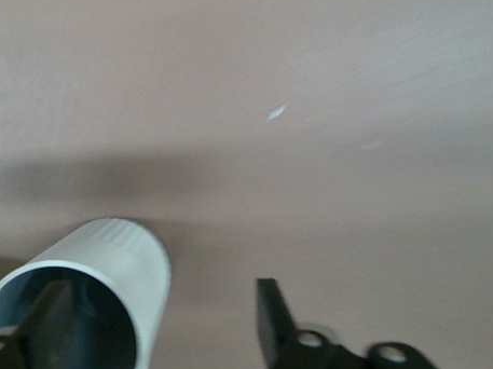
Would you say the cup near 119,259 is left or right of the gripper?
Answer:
left
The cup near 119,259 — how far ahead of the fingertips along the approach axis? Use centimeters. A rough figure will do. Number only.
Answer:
5
